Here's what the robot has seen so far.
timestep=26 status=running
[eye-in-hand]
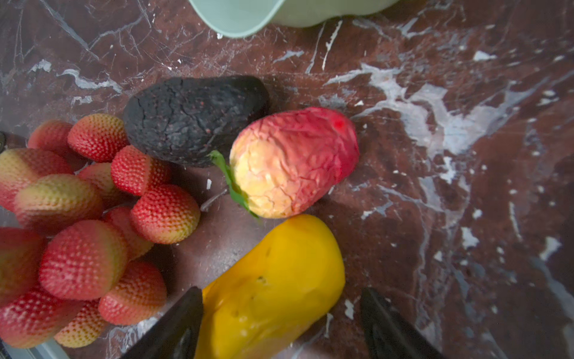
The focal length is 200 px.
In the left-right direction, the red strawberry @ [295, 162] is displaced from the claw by 8 millimetres to the right.
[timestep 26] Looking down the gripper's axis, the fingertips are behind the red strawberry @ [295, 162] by 19 millimetres.
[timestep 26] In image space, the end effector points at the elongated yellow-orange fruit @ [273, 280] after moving up.
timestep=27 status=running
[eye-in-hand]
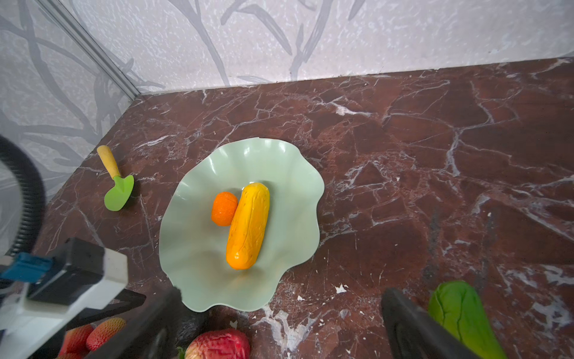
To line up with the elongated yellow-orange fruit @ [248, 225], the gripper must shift left.
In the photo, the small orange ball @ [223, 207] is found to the left of the gripper.
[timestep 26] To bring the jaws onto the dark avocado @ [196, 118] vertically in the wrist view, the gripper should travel 67 millimetres up.
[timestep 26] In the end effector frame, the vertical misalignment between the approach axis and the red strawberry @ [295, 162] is 55 millimetres up.
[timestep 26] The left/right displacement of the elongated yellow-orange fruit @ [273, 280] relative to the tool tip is 2 millimetres to the left.
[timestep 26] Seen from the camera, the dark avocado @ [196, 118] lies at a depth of 106 millimetres.
